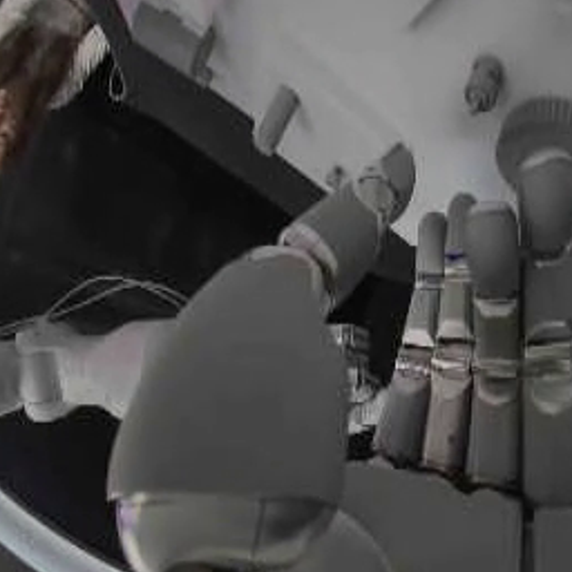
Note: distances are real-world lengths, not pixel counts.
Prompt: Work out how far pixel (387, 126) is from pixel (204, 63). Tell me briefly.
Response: ~0.145 meters

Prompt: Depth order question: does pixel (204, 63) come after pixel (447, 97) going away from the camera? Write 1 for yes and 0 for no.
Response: 1

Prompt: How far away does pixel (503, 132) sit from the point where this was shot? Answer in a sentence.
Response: The camera is 0.107 meters from pixel (503, 132).

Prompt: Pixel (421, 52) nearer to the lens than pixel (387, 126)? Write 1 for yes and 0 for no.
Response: 1

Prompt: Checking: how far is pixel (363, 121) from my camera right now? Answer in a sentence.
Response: It's about 0.177 meters away.

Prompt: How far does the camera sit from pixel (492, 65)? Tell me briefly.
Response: 0.092 meters, roughly.

